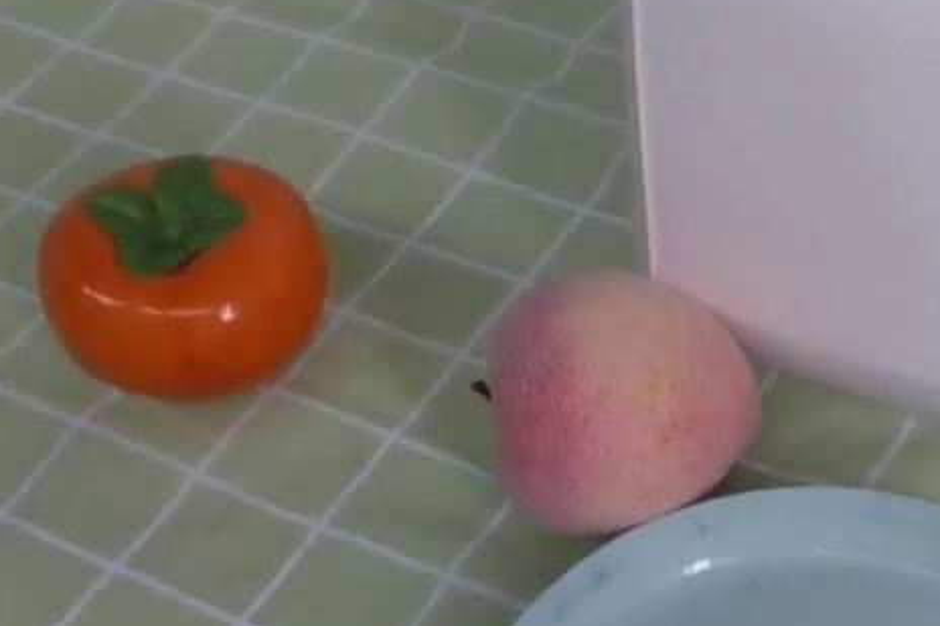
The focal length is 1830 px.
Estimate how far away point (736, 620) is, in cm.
51.6
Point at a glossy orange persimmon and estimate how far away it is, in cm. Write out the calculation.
Location: (181, 252)
Edges: (44, 308), (325, 249)
Span in the image = sqrt((325 - 44)**2 + (308 - 249)**2) = 287 px
Real span ~ 8.9 cm
Distance = focal length * real span / span in the image = 1830 * 8.9 / 287 = 56.7 cm
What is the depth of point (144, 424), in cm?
60.1
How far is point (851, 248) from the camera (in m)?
0.497
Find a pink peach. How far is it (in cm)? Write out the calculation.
Location: (622, 383)
Edges: (492, 415), (756, 382)
Span in the image = sqrt((756 - 492)**2 + (415 - 382)**2) = 266 px
Real span ~ 7.5 cm
Distance = focal length * real span / span in the image = 1830 * 7.5 / 266 = 51.6 cm
